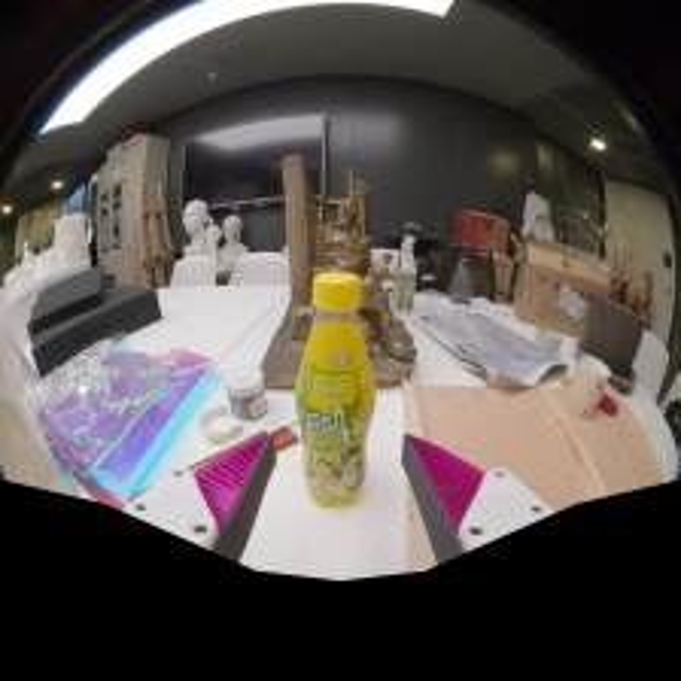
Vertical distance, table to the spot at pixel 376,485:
0.0 cm
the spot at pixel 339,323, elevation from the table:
19.8 cm
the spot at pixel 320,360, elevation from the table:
17.3 cm
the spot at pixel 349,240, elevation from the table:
21.9 cm
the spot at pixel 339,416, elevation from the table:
13.6 cm
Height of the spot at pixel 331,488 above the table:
4.4 cm
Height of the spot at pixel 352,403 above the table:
14.5 cm
